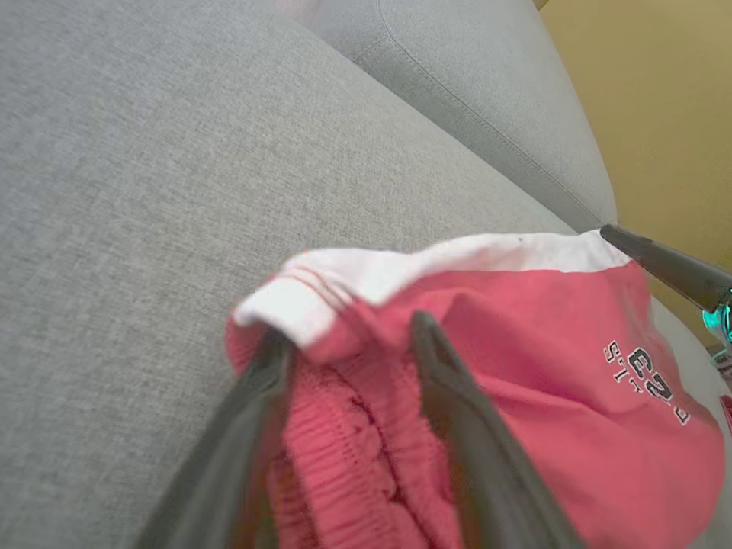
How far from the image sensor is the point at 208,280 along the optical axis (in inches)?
4.56

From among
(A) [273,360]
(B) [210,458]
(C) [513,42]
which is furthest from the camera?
(C) [513,42]

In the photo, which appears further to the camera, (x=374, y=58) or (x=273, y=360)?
(x=374, y=58)

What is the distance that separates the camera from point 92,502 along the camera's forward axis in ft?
0.253

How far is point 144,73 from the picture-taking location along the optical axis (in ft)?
0.459

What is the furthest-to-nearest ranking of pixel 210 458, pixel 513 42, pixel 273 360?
1. pixel 513 42
2. pixel 273 360
3. pixel 210 458

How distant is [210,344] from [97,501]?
45mm

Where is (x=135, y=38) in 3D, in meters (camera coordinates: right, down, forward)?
(-0.093, -0.095, 0.146)

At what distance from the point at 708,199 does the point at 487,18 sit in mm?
459

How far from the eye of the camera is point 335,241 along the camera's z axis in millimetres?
154

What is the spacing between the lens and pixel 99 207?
0.106 meters

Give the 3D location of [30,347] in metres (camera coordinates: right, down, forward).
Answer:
(-0.080, 0.017, 0.083)

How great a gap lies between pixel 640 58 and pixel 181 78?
1.056 meters

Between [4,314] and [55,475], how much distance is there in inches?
1.57

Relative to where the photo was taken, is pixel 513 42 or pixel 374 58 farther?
pixel 513 42

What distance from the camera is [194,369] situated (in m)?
0.102

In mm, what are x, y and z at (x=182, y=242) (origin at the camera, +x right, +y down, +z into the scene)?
(-58, -10, 117)

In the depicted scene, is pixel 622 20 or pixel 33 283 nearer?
pixel 33 283

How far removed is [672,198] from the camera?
2.140 feet

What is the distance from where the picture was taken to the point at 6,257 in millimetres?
88

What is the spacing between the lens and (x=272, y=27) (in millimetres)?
214

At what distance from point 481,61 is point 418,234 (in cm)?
42.9

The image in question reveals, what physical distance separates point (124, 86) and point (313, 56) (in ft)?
0.415
